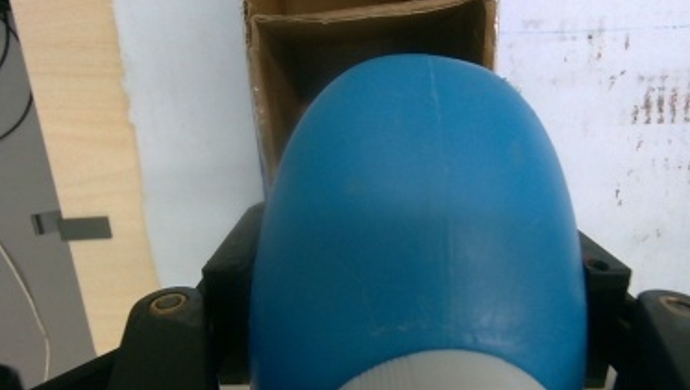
1. please estimate depth for the surface at (470, 226)
6.5 cm
2. What's the range from the camera to the surface at (628, 183)?
36.1 cm
3. Distance of the surface at (32, 106) from the lens?
106.0 cm
4. Who is nearer to the camera, the surface at (345, 21) or the surface at (178, 185)?
the surface at (345, 21)
5. depth from camera for the surface at (653, 141)
35.3 cm
